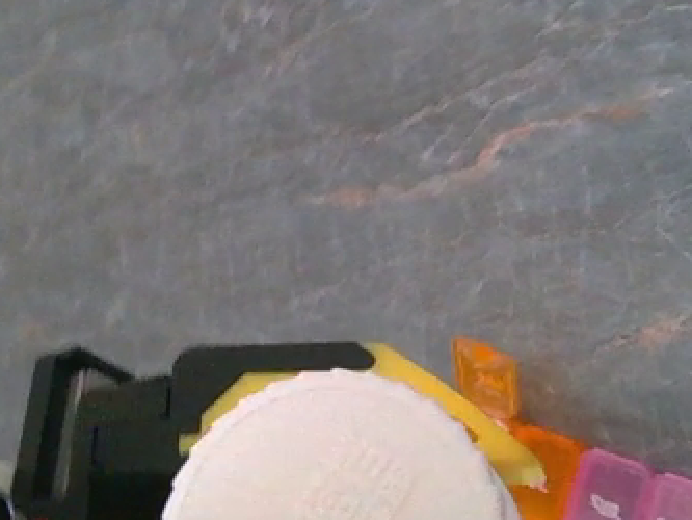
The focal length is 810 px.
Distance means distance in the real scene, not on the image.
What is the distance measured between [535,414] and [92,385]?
0.769 ft

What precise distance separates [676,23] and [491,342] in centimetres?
16.1

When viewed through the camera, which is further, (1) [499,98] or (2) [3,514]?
(1) [499,98]

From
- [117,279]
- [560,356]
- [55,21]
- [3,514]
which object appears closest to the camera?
[3,514]

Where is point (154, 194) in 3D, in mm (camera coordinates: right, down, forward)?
(-113, -39, 485)

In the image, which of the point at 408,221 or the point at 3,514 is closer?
the point at 3,514

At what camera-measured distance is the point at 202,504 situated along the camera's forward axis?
94 millimetres

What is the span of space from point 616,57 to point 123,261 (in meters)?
0.297

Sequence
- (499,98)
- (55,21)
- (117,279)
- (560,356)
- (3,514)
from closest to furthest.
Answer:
(3,514) < (560,356) < (499,98) < (117,279) < (55,21)

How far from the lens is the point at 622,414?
339mm

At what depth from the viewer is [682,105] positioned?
34.8 cm

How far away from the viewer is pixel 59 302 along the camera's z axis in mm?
510

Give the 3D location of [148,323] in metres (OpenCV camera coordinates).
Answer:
(-0.115, 0.037, 0.472)

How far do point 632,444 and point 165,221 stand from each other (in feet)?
0.935

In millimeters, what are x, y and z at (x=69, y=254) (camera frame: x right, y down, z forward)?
(-174, -3, 513)

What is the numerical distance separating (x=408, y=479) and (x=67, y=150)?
482mm

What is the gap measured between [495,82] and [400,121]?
0.170ft

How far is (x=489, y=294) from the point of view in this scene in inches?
14.79

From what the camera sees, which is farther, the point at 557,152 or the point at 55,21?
the point at 55,21

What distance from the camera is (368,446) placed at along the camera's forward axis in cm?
9.5

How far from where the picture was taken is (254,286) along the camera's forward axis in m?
0.440

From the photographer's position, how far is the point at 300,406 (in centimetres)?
9.7

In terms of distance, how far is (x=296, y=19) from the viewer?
0.455m
